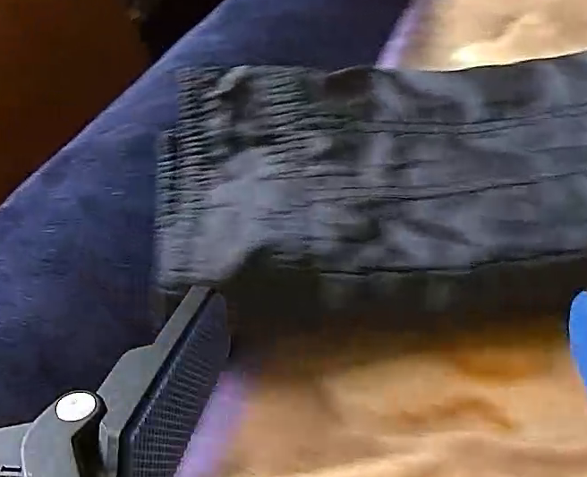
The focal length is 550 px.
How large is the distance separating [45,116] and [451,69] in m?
0.646

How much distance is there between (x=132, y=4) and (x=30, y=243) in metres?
0.891

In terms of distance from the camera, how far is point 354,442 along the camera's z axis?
14.9 cm

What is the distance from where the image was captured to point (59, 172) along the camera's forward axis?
232 millimetres

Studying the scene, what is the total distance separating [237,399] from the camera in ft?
0.536

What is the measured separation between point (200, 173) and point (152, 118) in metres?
0.074

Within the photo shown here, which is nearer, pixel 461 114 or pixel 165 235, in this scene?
pixel 165 235

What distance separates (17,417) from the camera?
156 millimetres

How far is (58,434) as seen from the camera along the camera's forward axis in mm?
75

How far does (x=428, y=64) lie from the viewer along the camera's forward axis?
25.8cm

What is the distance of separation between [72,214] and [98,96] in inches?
26.17

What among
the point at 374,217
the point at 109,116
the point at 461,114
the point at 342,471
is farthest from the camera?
the point at 109,116

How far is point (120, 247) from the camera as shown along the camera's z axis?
200 mm

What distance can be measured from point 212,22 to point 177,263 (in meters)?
0.204

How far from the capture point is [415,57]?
10.39 inches

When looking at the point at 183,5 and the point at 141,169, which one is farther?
the point at 183,5

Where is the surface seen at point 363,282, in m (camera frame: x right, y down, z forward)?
(0.019, 0.012, 0.154)

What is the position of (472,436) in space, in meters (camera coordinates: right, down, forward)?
(0.047, 0.057, 0.143)

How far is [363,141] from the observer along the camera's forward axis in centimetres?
19.5

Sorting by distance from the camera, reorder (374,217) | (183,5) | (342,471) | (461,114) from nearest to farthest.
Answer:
(342,471) < (374,217) < (461,114) < (183,5)

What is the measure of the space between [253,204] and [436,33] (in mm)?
165

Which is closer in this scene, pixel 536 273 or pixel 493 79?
pixel 536 273

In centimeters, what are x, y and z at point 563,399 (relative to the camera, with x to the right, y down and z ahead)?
(7.5, 4.9, 14.1)
